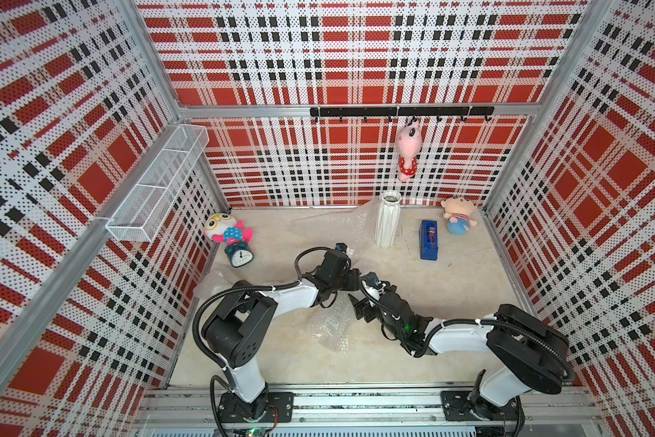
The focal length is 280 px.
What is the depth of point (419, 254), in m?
1.076
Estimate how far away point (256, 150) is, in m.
1.052
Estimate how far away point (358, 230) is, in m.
1.092
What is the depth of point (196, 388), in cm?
79.8
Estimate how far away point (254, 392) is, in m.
0.628
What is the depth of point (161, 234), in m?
0.853
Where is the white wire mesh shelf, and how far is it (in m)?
(148, 202), 0.729 m
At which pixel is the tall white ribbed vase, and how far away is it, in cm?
(387, 220), 97.8 cm
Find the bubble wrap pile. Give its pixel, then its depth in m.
(355, 228), 1.101 m
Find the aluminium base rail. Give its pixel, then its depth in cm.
(325, 417), 74.3 cm
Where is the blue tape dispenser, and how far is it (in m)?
(429, 249), 1.022 m
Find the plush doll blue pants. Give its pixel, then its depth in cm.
(459, 212), 113.8 cm
